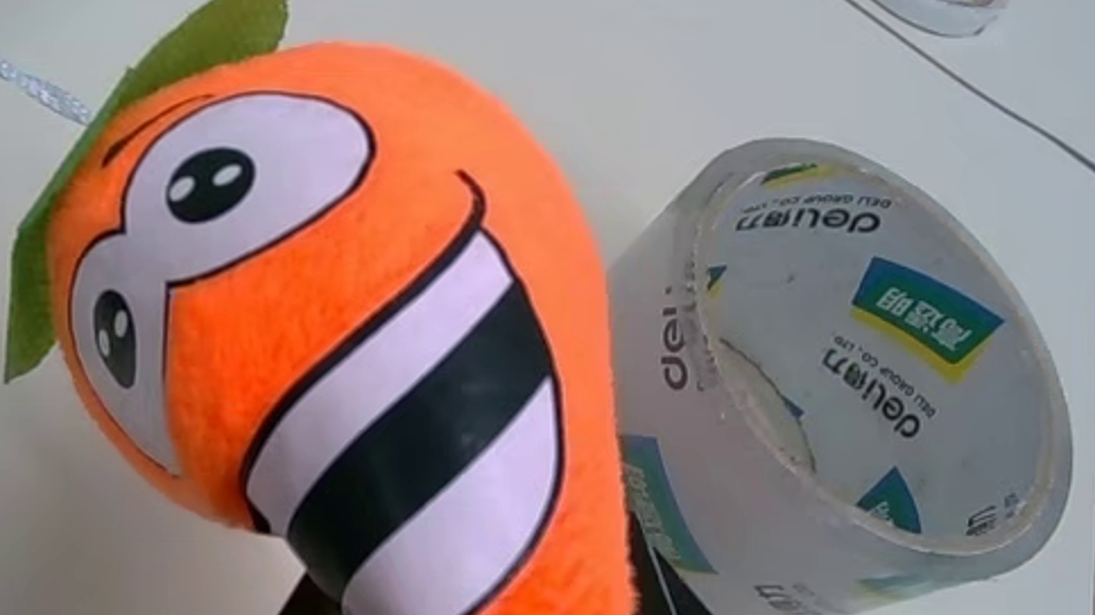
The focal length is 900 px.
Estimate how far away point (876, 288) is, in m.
0.182
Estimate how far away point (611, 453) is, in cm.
6.6
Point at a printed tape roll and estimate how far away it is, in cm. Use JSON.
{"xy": [845, 417], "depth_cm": 19.1}
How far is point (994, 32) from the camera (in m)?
0.360
